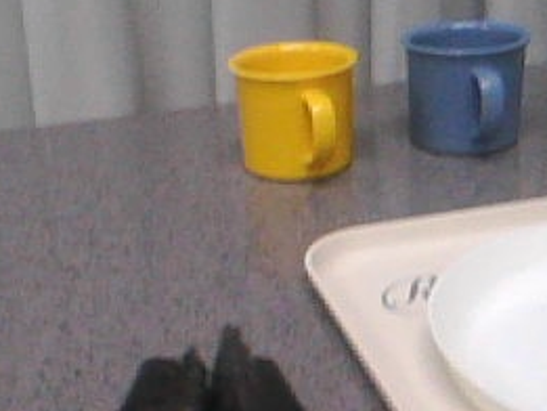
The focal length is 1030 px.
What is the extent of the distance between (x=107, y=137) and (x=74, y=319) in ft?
0.891

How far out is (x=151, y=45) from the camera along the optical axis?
78.1 centimetres

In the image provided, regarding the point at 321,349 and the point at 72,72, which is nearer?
the point at 321,349

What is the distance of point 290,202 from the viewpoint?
1.945 ft

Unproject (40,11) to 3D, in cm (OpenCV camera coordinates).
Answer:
(-16.9, -14.1, 73.6)

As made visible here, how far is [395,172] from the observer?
2.053ft

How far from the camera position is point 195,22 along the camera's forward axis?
2.559 ft

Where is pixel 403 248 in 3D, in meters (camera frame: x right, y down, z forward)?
(0.065, 0.021, 0.519)

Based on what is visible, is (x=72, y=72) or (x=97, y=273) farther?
(x=72, y=72)

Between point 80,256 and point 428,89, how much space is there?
0.808ft

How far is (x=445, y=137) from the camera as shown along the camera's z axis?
0.651 metres

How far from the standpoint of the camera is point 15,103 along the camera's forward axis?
775 millimetres

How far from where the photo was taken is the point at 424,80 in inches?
25.50

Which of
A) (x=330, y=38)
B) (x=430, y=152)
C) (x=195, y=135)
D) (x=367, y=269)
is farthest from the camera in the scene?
(x=330, y=38)

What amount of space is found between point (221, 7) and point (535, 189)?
29.5 cm

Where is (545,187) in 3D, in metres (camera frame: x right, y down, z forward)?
(0.153, -0.010, 0.590)

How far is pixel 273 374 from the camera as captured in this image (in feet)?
0.381

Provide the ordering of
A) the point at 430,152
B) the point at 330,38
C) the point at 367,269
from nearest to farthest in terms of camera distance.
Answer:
the point at 367,269, the point at 430,152, the point at 330,38

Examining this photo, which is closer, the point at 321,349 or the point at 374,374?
the point at 374,374

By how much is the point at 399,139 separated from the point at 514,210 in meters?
0.162

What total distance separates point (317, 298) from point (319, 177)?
161 mm

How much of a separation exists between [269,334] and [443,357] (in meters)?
0.087

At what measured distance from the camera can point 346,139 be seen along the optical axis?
2.068 ft
